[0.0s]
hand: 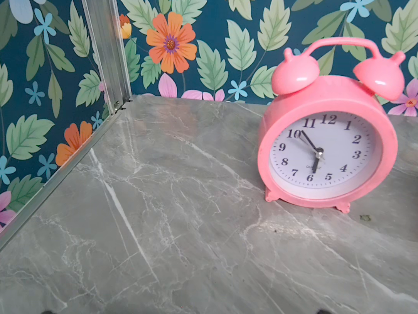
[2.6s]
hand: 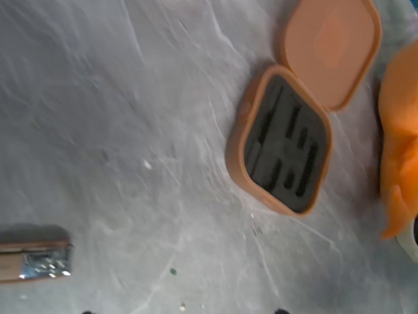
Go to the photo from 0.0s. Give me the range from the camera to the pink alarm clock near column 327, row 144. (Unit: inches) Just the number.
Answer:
9.0
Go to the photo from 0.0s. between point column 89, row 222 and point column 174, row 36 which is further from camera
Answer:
point column 174, row 36
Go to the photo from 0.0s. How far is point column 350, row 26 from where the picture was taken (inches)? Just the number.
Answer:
14.9
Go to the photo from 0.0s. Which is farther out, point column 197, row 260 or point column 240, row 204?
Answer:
point column 240, row 204
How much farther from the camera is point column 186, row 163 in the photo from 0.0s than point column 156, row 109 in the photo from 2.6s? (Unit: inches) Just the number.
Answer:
5.0
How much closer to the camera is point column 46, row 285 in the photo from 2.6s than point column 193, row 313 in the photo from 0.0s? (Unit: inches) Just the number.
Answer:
1.5
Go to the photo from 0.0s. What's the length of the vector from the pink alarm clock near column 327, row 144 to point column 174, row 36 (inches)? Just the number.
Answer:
12.2
